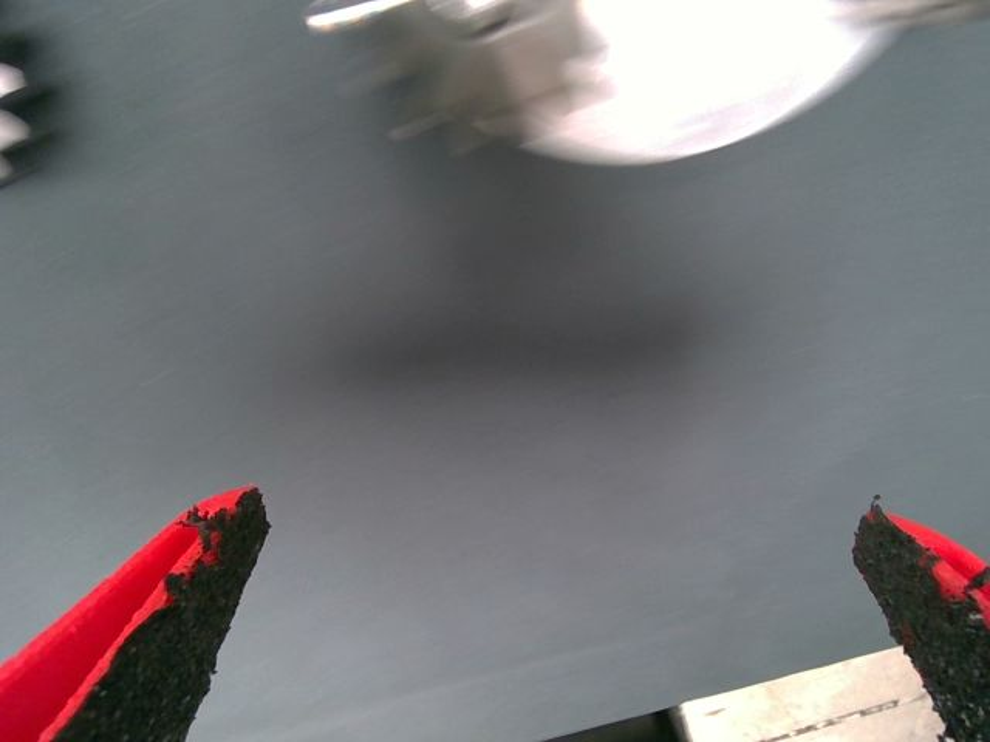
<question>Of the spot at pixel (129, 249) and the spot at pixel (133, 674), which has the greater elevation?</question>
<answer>spot at pixel (133, 674)</answer>
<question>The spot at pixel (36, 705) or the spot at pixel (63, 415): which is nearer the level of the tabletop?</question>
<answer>spot at pixel (63, 415)</answer>
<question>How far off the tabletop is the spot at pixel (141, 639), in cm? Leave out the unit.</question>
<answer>10.0</answer>
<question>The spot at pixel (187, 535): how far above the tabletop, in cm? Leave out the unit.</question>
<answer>8.3</answer>
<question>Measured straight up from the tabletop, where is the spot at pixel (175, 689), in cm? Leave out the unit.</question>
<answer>10.0</answer>
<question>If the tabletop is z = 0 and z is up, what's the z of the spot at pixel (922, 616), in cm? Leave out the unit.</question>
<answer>10.5</answer>
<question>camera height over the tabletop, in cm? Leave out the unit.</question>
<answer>14.6</answer>
